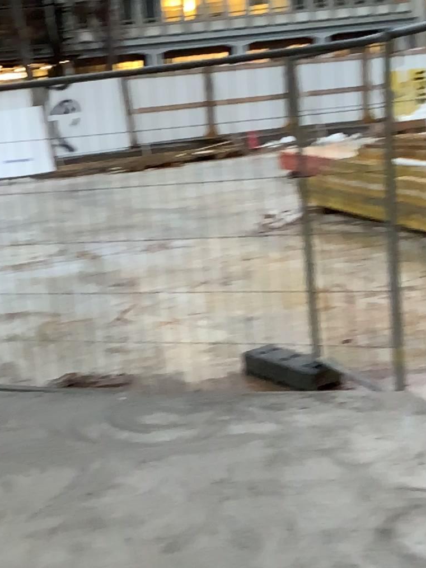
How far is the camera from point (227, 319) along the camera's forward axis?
4.89m

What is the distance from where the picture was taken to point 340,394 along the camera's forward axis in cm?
449

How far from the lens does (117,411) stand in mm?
4578

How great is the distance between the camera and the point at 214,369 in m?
4.84

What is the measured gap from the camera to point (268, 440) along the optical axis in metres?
3.93

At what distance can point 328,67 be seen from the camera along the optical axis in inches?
177

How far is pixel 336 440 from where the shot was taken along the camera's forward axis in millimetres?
3839

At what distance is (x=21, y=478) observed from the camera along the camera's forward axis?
378 cm

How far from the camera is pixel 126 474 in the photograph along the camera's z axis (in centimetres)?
371
